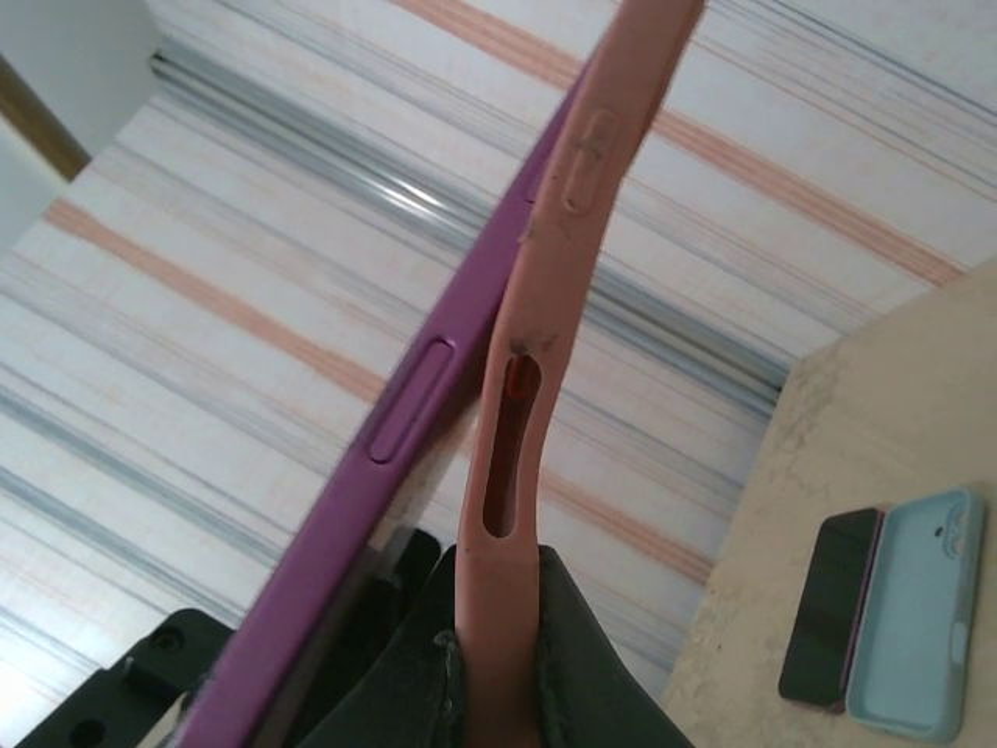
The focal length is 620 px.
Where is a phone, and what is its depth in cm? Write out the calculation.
Pixel: (821, 642)
Endpoints: (809, 703), (849, 512)
Span in pixels = √((849 - 809)² + (703 - 512)²) = 195 px
Physical span ≈ 14.4 cm
Depth = focal length · physical span / span in pixels = 620 · 14.4 / 195 = 45.8 cm
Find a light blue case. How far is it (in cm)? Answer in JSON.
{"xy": [908, 669], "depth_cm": 35.5}
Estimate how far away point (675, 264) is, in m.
0.711
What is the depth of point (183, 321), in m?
0.762
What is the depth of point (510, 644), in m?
0.073
